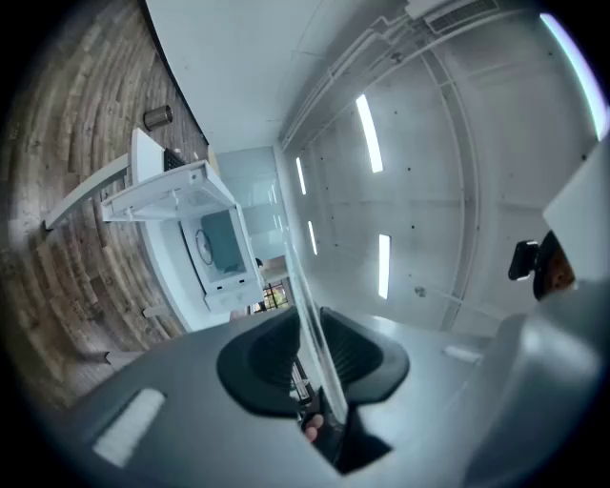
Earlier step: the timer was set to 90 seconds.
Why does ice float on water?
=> Ice floats because it is less dense than liquid water.
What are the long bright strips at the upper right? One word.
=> Lights
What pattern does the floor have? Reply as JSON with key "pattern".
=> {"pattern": "wood planks"}
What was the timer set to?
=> 90 seconds
What's the distance from my viewpoint to the spot at (416, 334)? No need to be exact. Answer in a sentence.
=> It's 2.3 metres away.
the depth at the microwave near (215, 243)? No need to be exact. Tell me briefly.
=> Somewhere near 0.7 metres.
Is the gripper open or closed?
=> The gripper is closed around a thin, clear object.
